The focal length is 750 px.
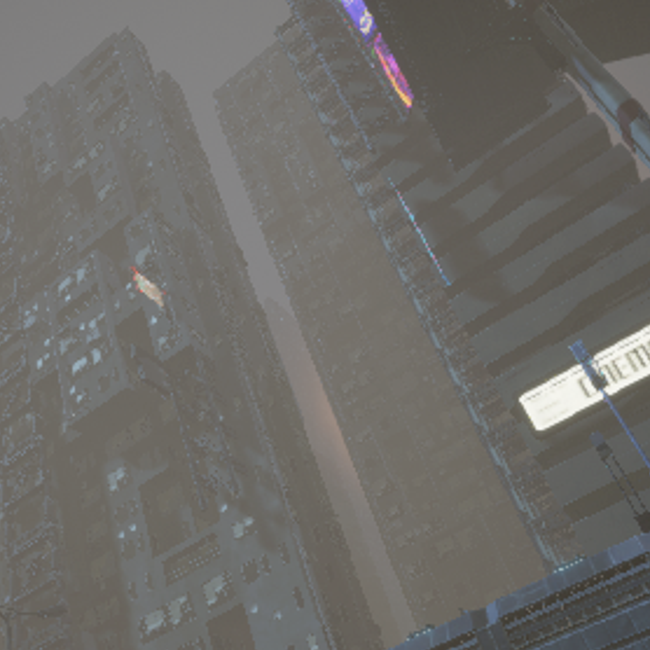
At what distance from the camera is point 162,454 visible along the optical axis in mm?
53552

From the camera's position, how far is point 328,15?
6232cm

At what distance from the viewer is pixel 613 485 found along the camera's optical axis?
3584 centimetres

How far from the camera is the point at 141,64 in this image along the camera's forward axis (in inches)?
3127

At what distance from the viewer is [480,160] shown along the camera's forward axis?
159ft

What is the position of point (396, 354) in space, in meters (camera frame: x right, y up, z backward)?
(7.19, -3.54, -78.42)

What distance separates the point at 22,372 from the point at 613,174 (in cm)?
4660

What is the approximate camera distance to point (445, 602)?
6342 centimetres

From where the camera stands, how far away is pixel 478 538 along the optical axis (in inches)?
2499

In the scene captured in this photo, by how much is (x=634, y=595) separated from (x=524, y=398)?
1648 cm

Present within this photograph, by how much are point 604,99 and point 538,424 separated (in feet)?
49.2

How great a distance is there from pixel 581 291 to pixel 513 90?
40.2 feet

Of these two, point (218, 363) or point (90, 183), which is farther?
point (90, 183)

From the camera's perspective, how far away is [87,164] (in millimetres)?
72831

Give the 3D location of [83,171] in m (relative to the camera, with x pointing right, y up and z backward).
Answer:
(-22.90, 13.79, -72.44)

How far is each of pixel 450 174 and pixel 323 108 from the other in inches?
741

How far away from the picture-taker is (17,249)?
71630mm

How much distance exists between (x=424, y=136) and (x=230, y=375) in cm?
2073

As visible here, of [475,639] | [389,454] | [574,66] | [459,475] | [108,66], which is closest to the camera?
[475,639]

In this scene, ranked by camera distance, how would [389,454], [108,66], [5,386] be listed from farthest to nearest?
[108,66] → [389,454] → [5,386]

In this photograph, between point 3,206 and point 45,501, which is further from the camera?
point 3,206

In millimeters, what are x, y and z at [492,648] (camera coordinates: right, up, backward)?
(5536, -10798, -23709)
